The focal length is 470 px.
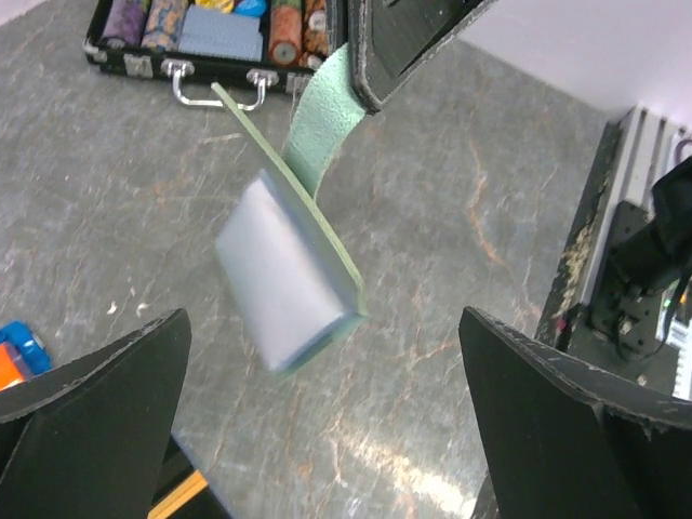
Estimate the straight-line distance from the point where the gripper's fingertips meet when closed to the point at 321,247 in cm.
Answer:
3.4

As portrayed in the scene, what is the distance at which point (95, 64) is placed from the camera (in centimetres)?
51.4

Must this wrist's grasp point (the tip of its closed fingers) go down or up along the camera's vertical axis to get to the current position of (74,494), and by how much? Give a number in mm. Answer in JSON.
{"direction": "down", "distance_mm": 22}

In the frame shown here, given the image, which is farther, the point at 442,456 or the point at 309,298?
the point at 442,456

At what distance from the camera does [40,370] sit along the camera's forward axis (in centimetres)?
35.0

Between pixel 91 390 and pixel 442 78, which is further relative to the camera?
pixel 442 78

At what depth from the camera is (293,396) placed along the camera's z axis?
39.9 cm

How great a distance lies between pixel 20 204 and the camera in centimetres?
43.4

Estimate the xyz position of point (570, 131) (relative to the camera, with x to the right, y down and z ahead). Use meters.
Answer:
(0.307, -0.175, 0.648)

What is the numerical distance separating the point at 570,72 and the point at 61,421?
785mm

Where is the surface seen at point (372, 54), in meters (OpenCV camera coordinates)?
(0.008, -0.065, 0.150)

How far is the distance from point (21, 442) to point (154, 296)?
0.37m

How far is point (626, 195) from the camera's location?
0.61 meters

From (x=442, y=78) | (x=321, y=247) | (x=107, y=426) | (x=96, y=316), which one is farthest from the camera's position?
(x=442, y=78)

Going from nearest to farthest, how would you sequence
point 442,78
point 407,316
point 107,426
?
point 107,426 → point 407,316 → point 442,78

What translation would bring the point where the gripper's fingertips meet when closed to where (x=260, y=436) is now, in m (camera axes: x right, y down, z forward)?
(-0.063, 0.125, 0.229)

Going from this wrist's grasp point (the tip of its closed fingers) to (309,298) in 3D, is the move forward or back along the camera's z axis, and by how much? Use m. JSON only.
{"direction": "forward", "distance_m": 0.026}

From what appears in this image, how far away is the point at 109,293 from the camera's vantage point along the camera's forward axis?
1.344 ft

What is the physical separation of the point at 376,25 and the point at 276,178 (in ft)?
0.21

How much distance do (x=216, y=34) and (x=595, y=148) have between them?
0.51 meters

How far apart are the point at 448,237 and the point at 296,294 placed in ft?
1.19

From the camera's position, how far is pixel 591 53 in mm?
678

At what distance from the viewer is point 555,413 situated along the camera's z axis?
0.290ft

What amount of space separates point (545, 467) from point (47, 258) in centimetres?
44.8

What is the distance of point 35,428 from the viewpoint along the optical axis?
0.224 feet

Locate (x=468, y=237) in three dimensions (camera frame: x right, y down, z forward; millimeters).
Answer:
(135, -24, 521)

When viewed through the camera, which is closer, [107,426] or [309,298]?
[107,426]
